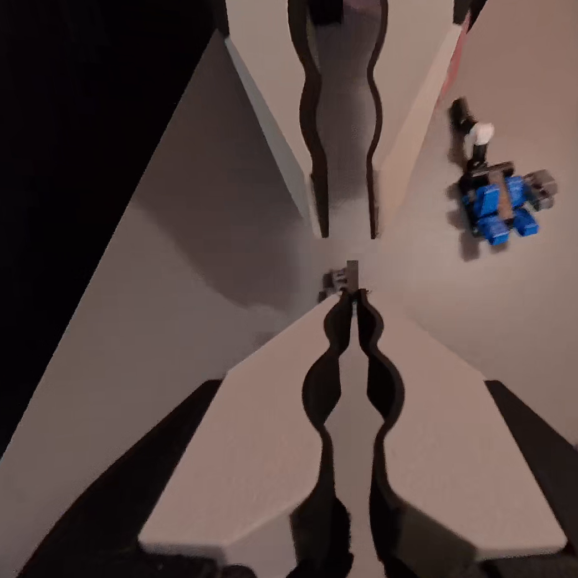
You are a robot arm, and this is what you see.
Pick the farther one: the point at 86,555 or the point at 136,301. point at 136,301
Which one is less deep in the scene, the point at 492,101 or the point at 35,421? point at 35,421
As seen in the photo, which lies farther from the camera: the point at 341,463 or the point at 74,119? point at 74,119
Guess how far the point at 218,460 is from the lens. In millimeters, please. 76
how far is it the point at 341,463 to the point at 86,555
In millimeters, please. 153
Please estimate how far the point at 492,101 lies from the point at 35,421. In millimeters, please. 266
